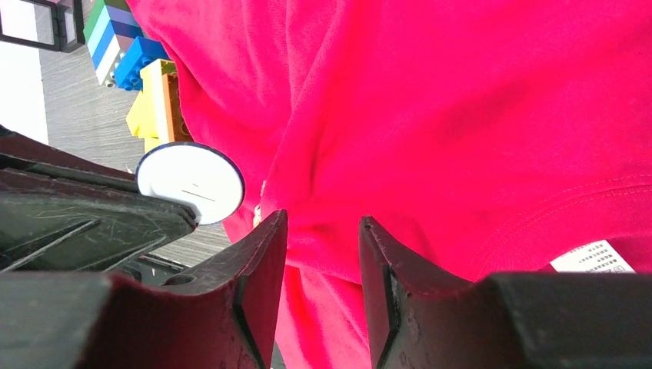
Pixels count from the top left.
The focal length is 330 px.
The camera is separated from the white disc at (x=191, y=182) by 5.4 inches.
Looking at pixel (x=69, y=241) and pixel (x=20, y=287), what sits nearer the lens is pixel (x=20, y=287).
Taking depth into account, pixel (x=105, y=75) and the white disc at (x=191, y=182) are 12.7 inches apart.
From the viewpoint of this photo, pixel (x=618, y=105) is 5.5 inches away.
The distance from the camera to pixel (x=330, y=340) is 9.5 inches.
